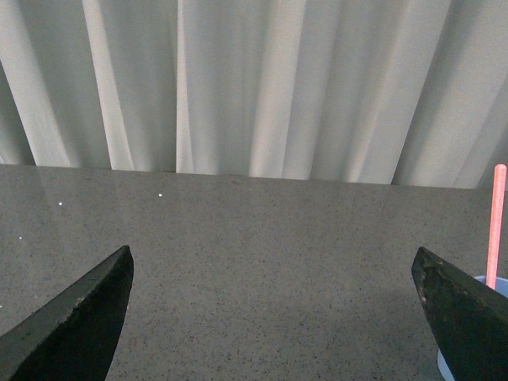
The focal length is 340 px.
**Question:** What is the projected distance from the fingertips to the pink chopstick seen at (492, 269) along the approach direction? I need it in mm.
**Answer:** 146 mm

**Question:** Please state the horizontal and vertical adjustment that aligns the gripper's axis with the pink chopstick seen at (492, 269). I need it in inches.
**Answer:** 8.7 in right, then 5.7 in down

